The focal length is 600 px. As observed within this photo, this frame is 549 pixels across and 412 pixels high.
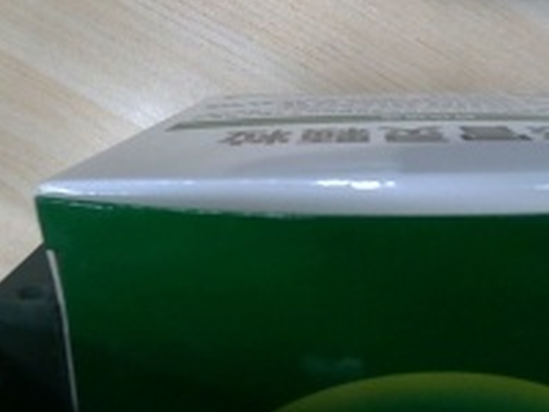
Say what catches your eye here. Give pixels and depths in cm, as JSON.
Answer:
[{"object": "green box", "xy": [432, 328], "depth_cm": 5.5}]

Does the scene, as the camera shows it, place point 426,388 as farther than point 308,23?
No

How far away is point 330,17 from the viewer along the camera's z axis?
16.4 centimetres

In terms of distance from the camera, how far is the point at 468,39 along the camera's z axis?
0.160 metres

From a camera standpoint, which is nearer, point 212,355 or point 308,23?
point 212,355

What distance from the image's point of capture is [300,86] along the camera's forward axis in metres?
0.169

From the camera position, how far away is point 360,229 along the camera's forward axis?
2.08 inches

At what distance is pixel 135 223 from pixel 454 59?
13.0 centimetres

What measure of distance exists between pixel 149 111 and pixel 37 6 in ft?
0.142

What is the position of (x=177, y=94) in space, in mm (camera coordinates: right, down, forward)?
(-27, -32, 174)

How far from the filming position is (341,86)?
0.548 feet

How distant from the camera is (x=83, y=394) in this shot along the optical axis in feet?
0.207

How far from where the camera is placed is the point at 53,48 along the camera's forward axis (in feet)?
0.580

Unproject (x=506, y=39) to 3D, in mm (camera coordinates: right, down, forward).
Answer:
(65, -46, 158)

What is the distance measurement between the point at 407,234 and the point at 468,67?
12.4cm

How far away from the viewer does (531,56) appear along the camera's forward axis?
0.518 feet

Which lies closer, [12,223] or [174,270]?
[174,270]
